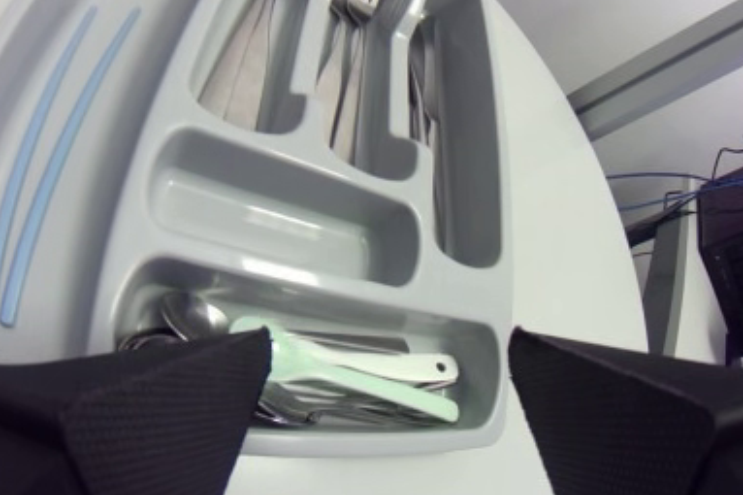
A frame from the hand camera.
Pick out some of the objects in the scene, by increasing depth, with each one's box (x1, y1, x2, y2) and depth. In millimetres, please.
1. metal spoon: [116, 328, 182, 351], 142 mm
2. metal spoon: [159, 291, 229, 340], 158 mm

